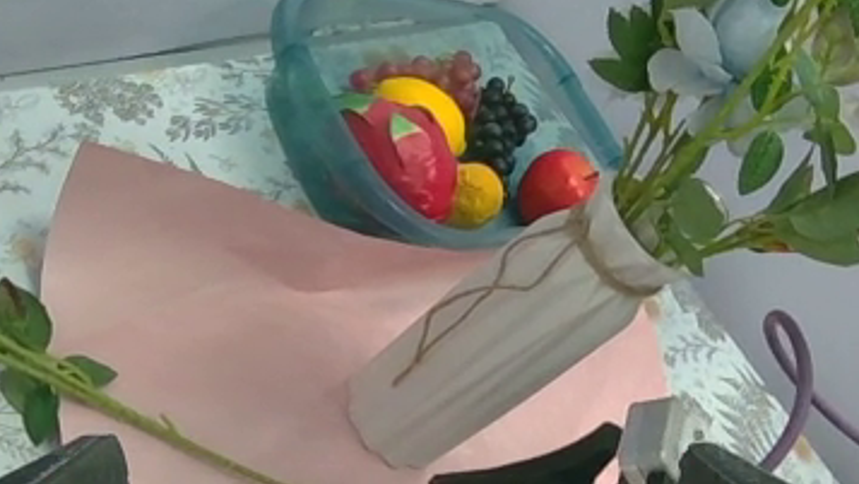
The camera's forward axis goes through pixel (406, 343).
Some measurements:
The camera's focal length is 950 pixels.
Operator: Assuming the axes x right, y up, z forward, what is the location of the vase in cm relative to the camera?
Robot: 8.5, 3.1, 50.6
